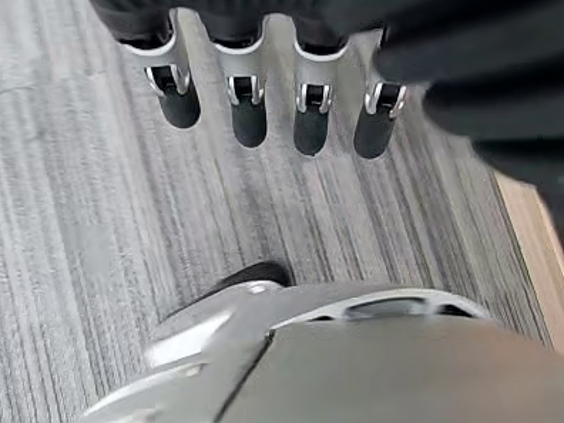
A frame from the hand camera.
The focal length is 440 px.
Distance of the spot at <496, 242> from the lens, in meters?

0.635

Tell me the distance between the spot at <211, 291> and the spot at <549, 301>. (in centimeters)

46.5

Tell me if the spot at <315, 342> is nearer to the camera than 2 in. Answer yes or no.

No.

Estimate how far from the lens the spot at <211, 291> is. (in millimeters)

591

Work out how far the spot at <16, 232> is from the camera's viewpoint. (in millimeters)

588

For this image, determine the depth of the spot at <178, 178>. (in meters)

0.624

